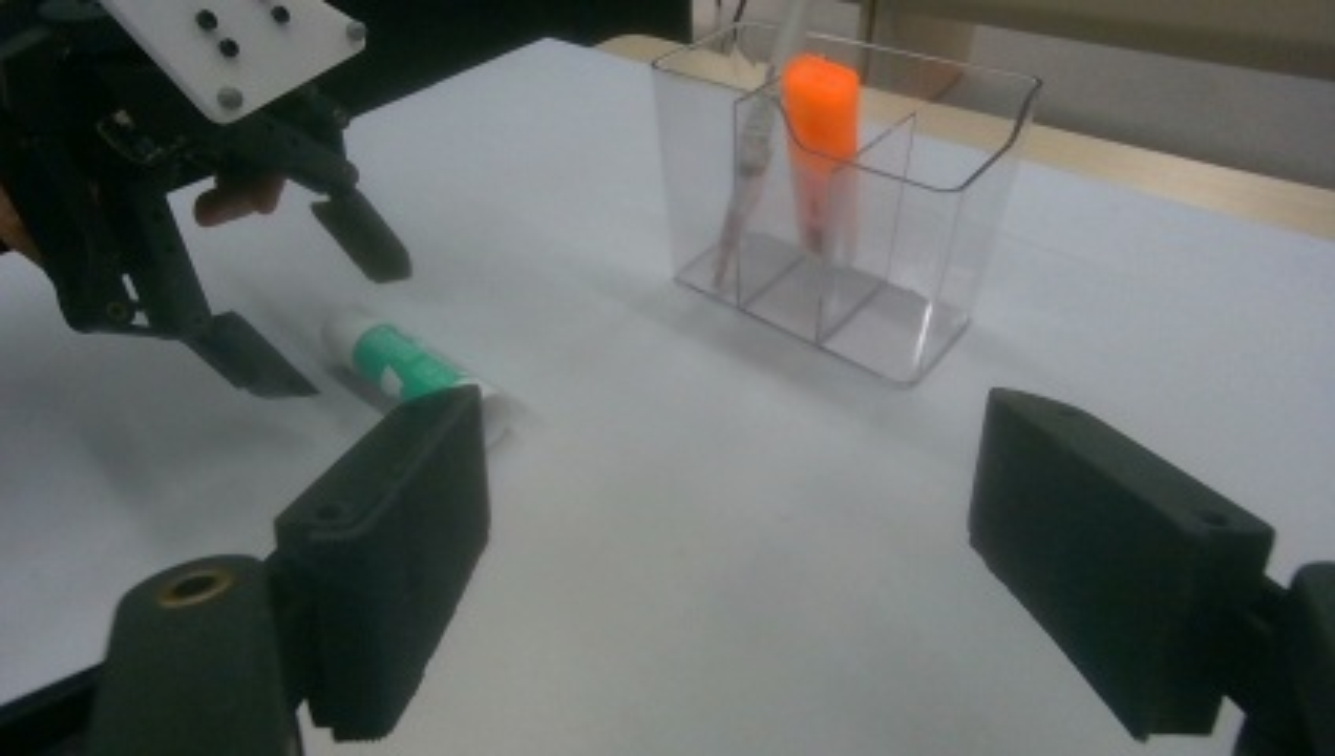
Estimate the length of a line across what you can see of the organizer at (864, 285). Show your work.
True size ≈ 13.0 cm
Opposite edges: (667, 169), (994, 235)
Apparent size = √((994 - 667)² + (235 - 169)²) = 334 px
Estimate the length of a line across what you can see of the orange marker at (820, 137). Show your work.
True size ≈ 6.7 cm
Opposite edges: (820, 58), (820, 253)
Apparent size = 253 - 58 = 195 px
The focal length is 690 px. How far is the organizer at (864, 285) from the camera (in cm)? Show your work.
Depth = focal length × true size / apparent size = 690 × 13.0 / 334 = 26.9 cm
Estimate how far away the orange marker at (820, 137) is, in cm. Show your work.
Depth = focal length × true size / apparent size = 690 × 6.7 / 195 = 23.7 cm
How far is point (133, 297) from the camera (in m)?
0.224
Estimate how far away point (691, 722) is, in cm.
18.6
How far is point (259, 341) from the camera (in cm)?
23.9
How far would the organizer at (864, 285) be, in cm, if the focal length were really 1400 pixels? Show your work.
Depth = focal length × true size / apparent size = 1400 × 13.0 / 334 = 54.5 cm
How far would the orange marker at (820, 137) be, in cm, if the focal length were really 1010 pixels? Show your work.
Depth = focal length × true size / apparent size = 1010 × 6.7 / 195 = 34.7 cm
